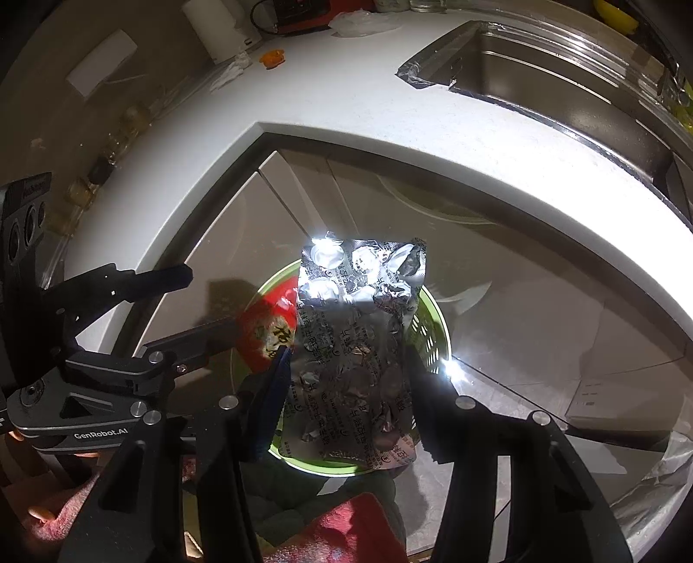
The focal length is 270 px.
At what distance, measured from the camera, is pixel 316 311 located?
0.410ft

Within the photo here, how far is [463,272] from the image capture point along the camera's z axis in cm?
28.9

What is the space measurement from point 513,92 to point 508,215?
1.550ft

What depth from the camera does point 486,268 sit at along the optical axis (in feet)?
0.824

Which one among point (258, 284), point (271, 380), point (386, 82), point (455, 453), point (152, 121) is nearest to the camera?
point (455, 453)

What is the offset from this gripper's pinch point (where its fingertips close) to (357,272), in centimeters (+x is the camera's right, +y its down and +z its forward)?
(0.5, -4.3, 0.4)

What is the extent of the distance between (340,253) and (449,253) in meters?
0.182

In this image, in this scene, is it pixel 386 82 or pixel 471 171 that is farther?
pixel 386 82

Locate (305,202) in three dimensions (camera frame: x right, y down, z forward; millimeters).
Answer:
(-61, -126, 391)

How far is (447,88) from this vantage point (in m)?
0.184

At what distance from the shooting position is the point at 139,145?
418mm

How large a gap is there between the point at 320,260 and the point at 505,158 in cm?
14.1

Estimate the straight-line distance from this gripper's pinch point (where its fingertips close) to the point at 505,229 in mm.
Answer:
162

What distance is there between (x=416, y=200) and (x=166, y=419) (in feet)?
0.795

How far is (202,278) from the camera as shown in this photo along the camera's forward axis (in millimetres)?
299

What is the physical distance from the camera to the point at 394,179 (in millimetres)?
225

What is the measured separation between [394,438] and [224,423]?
69 mm

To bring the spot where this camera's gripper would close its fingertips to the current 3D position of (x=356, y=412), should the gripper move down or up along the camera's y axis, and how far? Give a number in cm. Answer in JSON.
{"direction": "down", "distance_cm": 1.8}

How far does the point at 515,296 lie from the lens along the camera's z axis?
252 millimetres

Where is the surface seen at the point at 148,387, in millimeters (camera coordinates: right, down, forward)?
(-77, 40, 78)

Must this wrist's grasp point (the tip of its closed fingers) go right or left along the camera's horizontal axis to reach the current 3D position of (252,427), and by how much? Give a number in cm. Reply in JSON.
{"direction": "left", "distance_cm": 2.9}

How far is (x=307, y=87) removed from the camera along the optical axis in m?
0.244

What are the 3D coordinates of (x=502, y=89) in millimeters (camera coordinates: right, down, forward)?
(336, -420, 383)

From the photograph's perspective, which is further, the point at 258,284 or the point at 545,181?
the point at 258,284

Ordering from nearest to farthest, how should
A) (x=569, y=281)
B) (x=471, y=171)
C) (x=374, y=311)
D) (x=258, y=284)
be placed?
(x=374, y=311)
(x=471, y=171)
(x=569, y=281)
(x=258, y=284)

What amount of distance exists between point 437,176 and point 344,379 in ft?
0.535

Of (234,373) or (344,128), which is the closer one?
(344,128)
